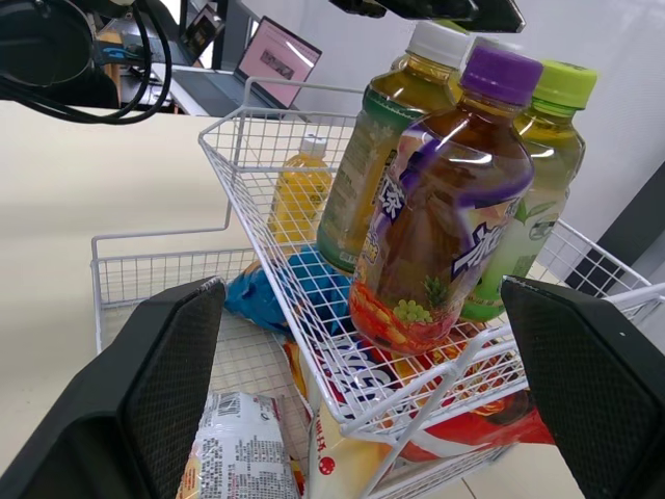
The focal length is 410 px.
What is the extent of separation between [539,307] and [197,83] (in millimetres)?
1294

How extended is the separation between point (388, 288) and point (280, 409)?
0.184 m

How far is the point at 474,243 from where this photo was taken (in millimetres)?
179

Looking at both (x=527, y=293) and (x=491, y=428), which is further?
(x=491, y=428)

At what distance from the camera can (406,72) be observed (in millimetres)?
221

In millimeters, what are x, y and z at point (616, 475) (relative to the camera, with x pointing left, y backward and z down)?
(-45, -63, 35)

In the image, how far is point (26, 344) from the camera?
12.79 inches

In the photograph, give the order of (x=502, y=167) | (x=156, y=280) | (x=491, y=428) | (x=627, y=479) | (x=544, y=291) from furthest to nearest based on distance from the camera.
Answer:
1. (x=156, y=280)
2. (x=491, y=428)
3. (x=502, y=167)
4. (x=544, y=291)
5. (x=627, y=479)

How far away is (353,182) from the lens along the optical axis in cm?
24.3

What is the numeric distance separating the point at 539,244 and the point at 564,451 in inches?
7.48

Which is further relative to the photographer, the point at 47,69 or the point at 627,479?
the point at 47,69

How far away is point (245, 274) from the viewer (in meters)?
0.373

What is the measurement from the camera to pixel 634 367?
0.061 meters

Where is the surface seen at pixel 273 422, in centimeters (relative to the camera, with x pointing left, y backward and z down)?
(4.2, -28.3, 12.0)

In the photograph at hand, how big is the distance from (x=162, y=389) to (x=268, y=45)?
4.423ft

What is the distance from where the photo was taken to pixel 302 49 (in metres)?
1.164

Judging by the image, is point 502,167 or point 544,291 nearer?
point 544,291

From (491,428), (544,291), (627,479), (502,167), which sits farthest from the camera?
(491,428)

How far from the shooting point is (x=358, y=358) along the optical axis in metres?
0.236

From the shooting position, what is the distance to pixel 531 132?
21.8cm

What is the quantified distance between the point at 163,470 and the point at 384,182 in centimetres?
16.6

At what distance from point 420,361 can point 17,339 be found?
0.321 meters

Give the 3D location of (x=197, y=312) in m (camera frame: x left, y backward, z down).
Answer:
(0.028, -0.083, 0.012)
